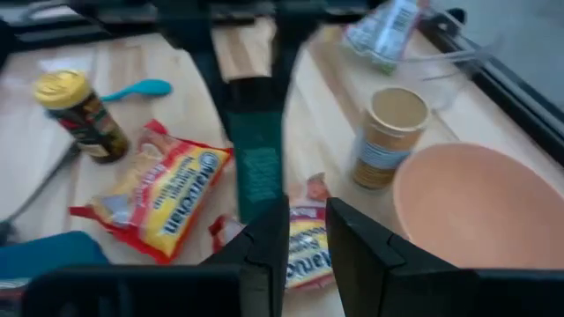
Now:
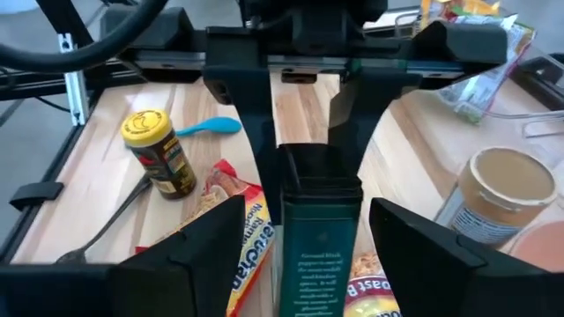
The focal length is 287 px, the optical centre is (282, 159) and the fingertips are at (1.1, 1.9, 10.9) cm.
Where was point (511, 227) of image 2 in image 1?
[399, 152]
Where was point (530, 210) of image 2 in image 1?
[410, 136]
